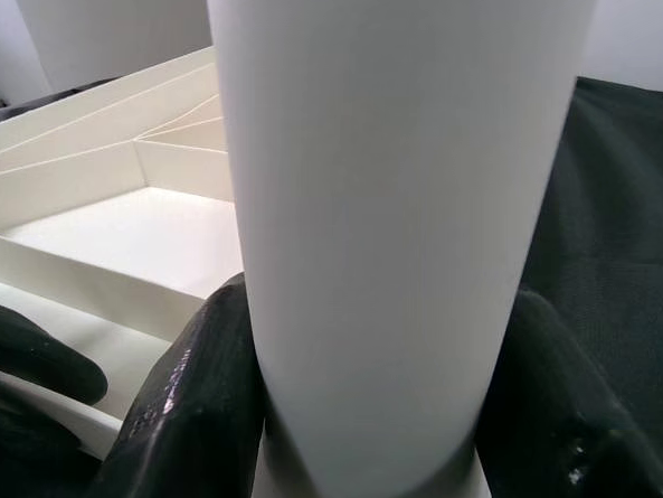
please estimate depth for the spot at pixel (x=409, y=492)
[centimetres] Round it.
The depth is 6cm.
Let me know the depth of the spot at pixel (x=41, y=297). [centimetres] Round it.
21cm.
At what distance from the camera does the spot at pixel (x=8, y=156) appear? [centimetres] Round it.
Roughly 28cm from the viewpoint.
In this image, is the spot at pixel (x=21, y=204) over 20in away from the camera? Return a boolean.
false
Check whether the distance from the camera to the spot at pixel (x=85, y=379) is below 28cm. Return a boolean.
true
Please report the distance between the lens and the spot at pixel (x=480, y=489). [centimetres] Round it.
Roughly 7cm from the viewpoint.
